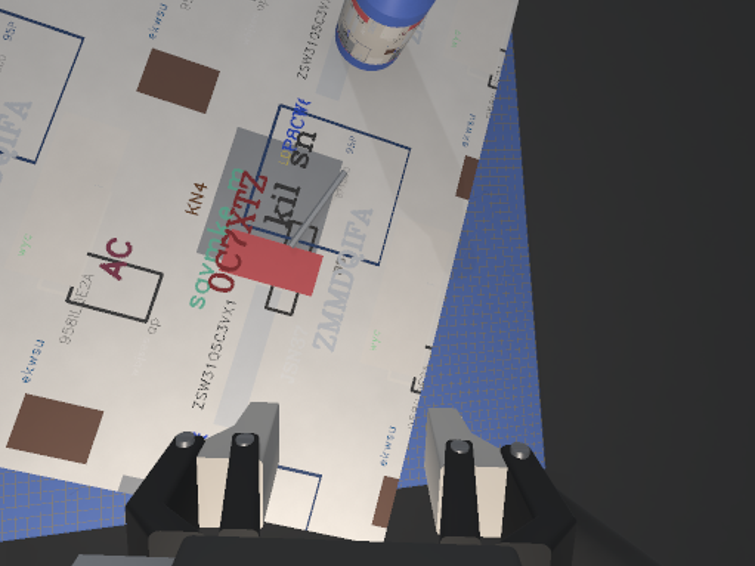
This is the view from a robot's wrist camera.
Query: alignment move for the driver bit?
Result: Left: 36mm and up: 15mm
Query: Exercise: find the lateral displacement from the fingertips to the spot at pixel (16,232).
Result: Left: 265mm
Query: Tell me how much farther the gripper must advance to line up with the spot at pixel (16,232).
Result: 246mm
